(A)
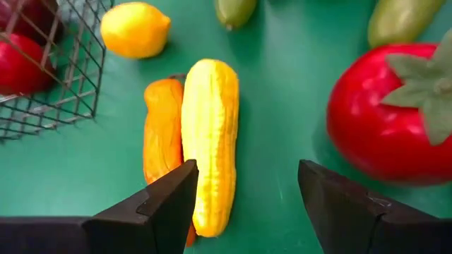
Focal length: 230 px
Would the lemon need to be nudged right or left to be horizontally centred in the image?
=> right
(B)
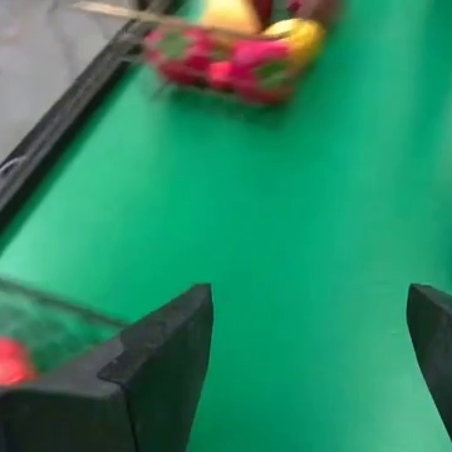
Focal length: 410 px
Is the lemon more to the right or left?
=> right
